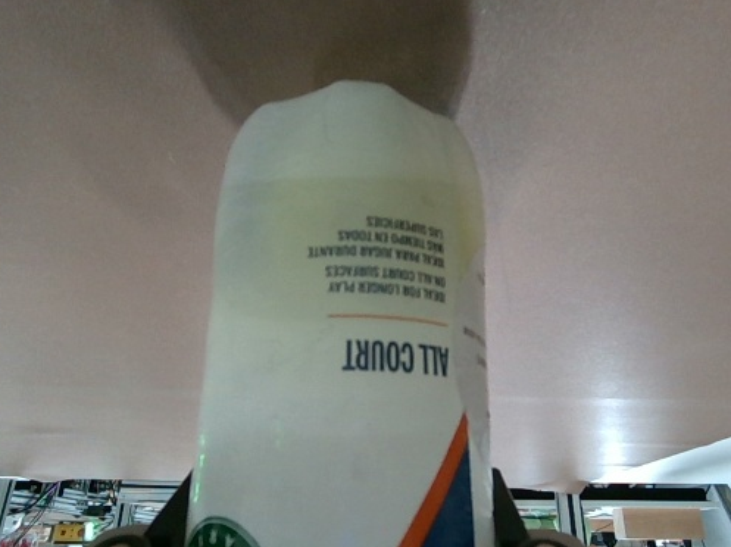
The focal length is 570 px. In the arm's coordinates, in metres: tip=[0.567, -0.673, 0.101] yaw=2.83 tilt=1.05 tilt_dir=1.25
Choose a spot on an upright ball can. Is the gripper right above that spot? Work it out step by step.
Upright ball can: at (340, 378)
Where the gripper would land: (354, 191)
Error right in the picture ≈ 0.002 m
Error up in the picture ≈ 0.065 m (as if seen from straight overhead; perspective puts the point's pixel below the landing spot)
Picture right, in the arm's axes = (cos(yaw), sin(yaw)) = (cos(2.83), sin(2.83)) = (-0.952, 0.307)
Picture up, in the arm's axes = (-sin(yaw), cos(yaw)) = (-0.307, -0.952)
Move = error right · picture right + error up · picture up = 0.002 · (-0.952, 0.307) + 0.065 · (-0.307, -0.952) = (-0.022, -0.061) m
Goal = tip + move = (0.567, -0.673) + (-0.022, -0.061) = (0.545, -0.734) m
Distance to move = √((-0.022)² + (-0.061)²) = 0.065 m
Lined up (within 0.02 m)? 0.065 ≥ 0.02, so no
